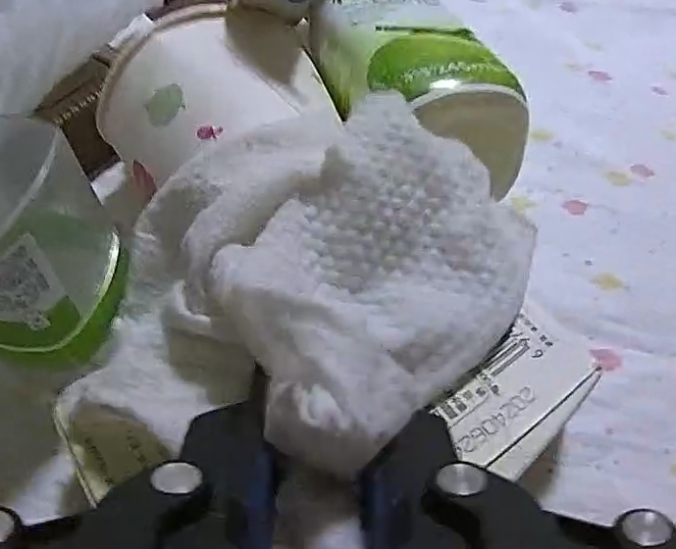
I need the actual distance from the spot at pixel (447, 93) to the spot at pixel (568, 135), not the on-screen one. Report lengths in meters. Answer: 0.094 meters
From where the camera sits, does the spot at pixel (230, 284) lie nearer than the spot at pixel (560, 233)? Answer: yes
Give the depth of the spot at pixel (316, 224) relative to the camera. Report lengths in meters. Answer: 0.133 meters
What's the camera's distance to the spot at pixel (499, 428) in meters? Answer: 0.131 meters
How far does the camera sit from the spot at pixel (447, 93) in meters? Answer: 0.161 meters
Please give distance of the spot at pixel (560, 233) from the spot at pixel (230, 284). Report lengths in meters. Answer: 0.134 meters
